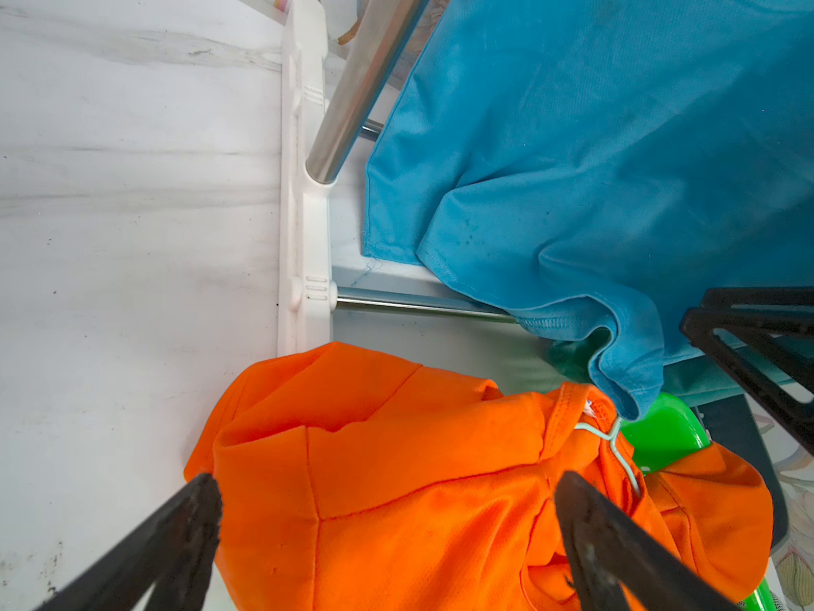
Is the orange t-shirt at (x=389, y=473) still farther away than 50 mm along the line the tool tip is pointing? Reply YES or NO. NO
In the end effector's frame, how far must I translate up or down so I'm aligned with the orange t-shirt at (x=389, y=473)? 29 mm down
